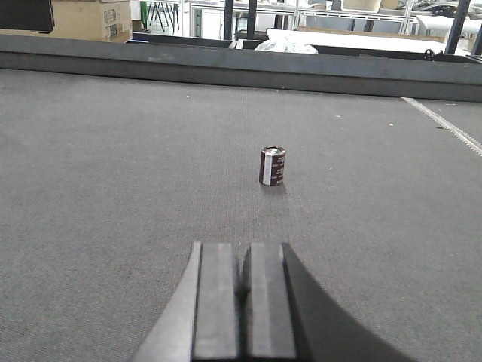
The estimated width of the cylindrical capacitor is 1.2 in.
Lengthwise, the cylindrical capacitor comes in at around 2.0 in.
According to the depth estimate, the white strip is 27.8 in from the camera.
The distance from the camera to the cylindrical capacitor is 17.6 in.
